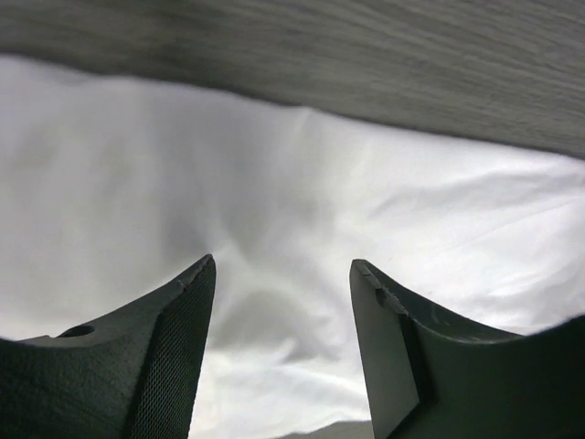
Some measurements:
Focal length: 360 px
- Please report the distance between the lens and pixel column 173, row 402. (Unit: centimetres)
- about 9.5 centimetres
- Judging from the image, how far is pixel column 410, row 48 from pixel column 173, row 402 in centimetres?
- about 15.5 centimetres
- I need to know which is nearer the camera, pixel column 276, row 182 or pixel column 114, row 419.
- pixel column 114, row 419
- Which of pixel column 371, row 268 or pixel column 195, row 226 is the shorter distance from the camera?
- pixel column 371, row 268
- So how far away from us is pixel column 410, row 48 in this picture in centimetres?
- about 14.8 centimetres
- Tell me the distance between pixel column 195, row 226 and pixel column 114, row 419. (Unit: centimetres)
- about 9.6 centimetres
